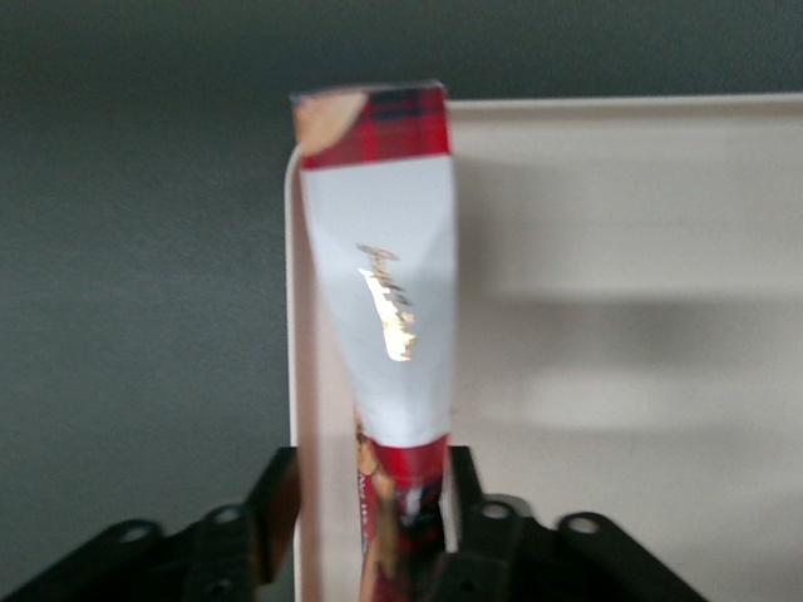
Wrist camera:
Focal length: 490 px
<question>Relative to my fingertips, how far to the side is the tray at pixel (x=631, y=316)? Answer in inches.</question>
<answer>4.3 in to the right</answer>
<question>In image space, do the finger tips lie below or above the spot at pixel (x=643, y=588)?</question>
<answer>Above</answer>
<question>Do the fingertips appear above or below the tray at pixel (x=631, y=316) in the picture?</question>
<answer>Below</answer>
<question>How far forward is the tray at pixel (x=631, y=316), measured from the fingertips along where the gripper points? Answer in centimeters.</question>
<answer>Around 4.8 cm</answer>
